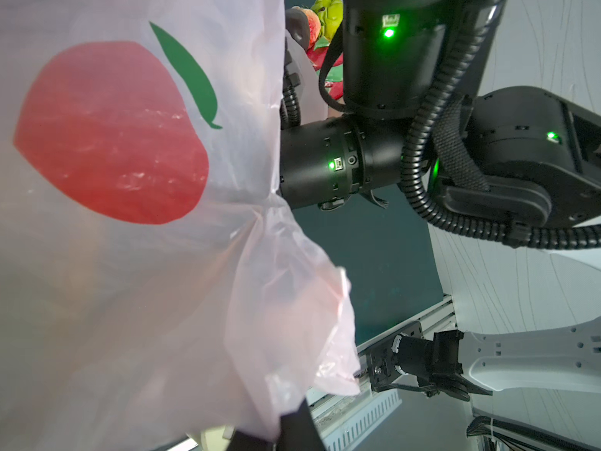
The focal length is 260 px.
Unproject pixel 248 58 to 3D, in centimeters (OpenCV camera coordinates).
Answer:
(-2.6, -7.6, 12.1)

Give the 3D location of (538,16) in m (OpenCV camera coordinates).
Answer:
(0.494, -0.410, 0.585)

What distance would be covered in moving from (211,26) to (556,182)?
184 millimetres

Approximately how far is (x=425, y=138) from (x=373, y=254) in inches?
16.22

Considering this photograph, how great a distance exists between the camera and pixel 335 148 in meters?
0.167

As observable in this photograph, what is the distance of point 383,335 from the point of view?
52.3 cm

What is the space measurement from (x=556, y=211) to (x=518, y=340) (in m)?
0.301

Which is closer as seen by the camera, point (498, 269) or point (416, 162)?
point (416, 162)

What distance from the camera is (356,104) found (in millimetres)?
163

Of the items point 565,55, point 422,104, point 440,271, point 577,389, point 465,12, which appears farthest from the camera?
point 440,271

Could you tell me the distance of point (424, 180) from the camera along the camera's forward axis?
0.163 m

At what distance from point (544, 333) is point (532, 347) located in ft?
0.075

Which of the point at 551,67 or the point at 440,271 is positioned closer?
the point at 551,67

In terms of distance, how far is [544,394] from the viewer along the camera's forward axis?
652 mm

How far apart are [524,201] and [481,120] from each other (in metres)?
0.051

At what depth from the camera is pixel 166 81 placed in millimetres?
107

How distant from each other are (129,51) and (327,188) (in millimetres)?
124

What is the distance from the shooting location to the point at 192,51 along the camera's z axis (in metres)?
0.109

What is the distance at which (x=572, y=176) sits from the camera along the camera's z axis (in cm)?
14.3

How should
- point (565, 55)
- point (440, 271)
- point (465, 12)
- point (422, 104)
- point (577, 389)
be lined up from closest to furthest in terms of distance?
point (465, 12)
point (422, 104)
point (577, 389)
point (565, 55)
point (440, 271)

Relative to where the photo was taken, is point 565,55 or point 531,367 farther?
point 565,55

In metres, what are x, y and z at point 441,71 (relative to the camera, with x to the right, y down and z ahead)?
(0.067, -0.070, 0.131)

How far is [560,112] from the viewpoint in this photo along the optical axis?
162 mm
